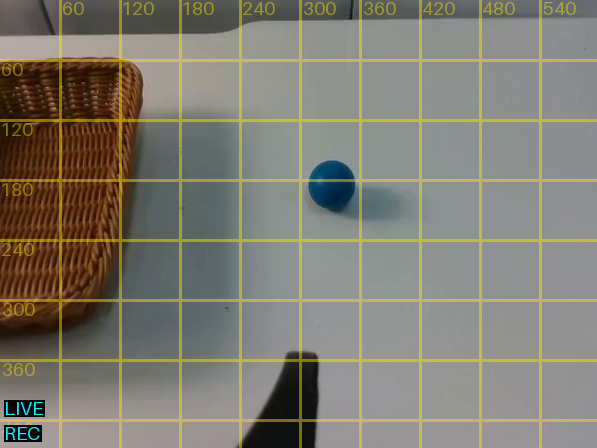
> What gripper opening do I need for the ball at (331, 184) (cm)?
4.1
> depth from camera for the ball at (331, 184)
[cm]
47.5
